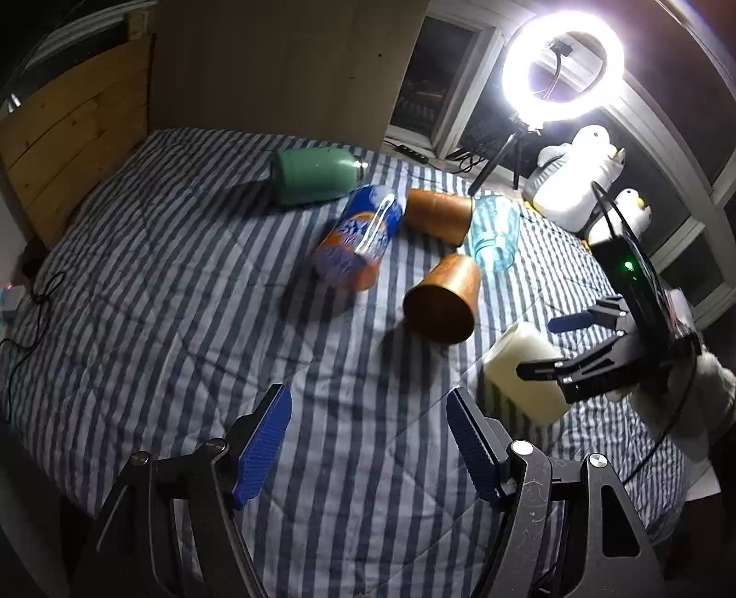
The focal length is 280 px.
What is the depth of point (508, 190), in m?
0.567
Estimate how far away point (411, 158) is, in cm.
52.9
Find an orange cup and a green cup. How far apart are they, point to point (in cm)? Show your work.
Orange cup: pixel (440, 308), depth ≈ 29.5 cm
Green cup: pixel (307, 175), depth ≈ 31.5 cm
Difference in the image plane ≈ 22.4 cm
Depth difference = 31.5 - 29.5 = 2.0 cm
Straight-line distance = √(difference in the image plane² + depth difference²) = √(22.4² + 2.0²) = 22.5 cm
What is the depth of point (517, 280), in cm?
38.4
